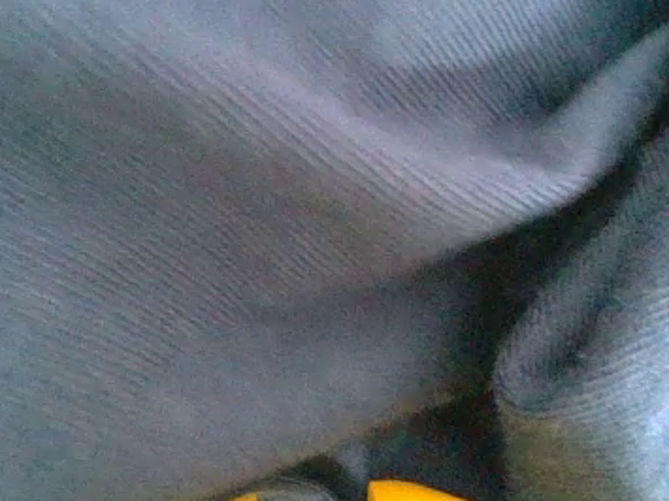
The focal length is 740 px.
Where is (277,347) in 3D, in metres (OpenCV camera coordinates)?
(-0.006, 0.009, 0.072)

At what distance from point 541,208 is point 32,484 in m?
0.05

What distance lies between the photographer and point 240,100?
0.06 metres

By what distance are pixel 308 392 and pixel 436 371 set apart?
0.050ft

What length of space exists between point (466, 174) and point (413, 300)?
0.02 meters

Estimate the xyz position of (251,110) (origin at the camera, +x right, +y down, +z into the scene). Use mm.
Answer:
(-7, -12, 62)

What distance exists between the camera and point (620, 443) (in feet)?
0.23

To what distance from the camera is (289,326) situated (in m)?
0.07

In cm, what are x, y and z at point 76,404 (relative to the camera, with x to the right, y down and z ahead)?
(-2.2, 1.3, 6.2)

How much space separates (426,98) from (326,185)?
0.02 m

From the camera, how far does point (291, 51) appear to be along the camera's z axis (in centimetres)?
6.8

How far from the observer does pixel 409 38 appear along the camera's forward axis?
73 millimetres

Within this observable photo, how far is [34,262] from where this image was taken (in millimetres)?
60

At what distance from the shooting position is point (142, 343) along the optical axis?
0.07 m

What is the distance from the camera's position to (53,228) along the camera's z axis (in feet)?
0.20

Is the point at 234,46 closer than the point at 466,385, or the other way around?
the point at 234,46

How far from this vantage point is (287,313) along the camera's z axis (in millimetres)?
72

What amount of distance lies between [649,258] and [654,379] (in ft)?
0.04

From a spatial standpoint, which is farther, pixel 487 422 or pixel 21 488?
pixel 487 422

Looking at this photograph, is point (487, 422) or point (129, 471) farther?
point (487, 422)
